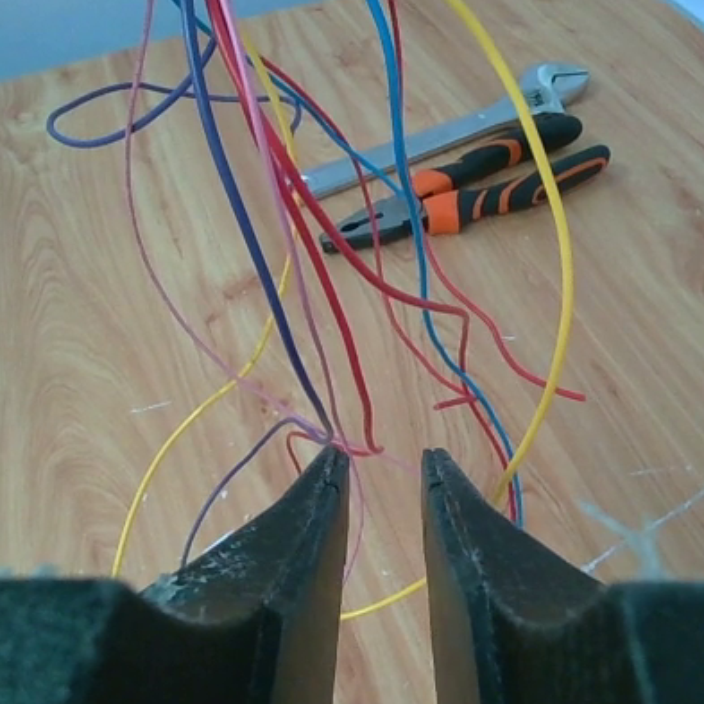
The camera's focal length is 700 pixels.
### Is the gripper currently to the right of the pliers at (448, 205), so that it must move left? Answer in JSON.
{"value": false}

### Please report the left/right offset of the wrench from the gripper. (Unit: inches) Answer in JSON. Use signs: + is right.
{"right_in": 4.9}

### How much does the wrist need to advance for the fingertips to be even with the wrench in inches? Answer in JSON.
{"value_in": 16.0}

